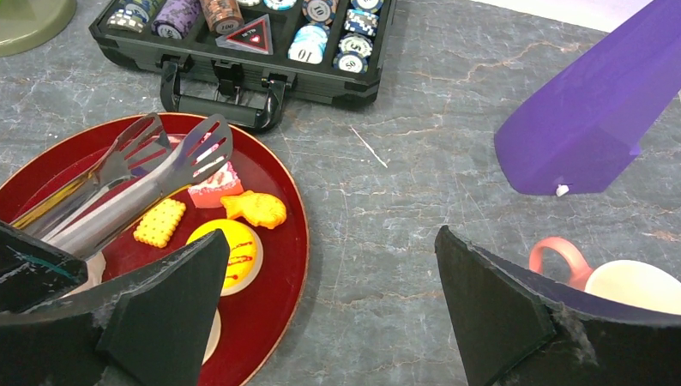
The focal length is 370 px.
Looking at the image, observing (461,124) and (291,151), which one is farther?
(461,124)

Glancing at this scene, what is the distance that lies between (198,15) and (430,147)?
1.015ft

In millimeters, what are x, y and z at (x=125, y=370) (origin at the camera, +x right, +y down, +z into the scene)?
(-44, 37, 75)

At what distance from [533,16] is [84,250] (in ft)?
2.04

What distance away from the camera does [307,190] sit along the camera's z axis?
0.39 metres

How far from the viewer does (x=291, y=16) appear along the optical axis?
0.44 meters

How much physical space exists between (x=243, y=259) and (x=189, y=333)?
206mm

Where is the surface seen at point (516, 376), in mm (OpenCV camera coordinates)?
(41, 43, 86)

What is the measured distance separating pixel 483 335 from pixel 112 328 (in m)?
0.09

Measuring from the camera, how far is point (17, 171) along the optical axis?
34.5 centimetres

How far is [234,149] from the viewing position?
39.6 centimetres

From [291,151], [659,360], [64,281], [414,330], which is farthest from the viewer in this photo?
[291,151]

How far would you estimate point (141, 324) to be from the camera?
0.08 metres

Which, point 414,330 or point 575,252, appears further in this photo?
point 414,330

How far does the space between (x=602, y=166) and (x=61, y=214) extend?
0.45m

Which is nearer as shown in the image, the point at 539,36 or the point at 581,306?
the point at 581,306

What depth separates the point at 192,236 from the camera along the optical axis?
1.066 ft

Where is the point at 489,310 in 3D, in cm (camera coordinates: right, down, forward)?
(4.0, 3.2, 10.1)

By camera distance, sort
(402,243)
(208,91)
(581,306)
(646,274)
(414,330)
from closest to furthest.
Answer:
(581,306) < (646,274) < (414,330) < (402,243) < (208,91)

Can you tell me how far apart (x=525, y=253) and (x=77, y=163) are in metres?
0.47

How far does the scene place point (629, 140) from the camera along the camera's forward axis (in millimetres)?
336

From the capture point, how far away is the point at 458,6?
550mm

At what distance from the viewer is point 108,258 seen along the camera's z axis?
33.5 cm
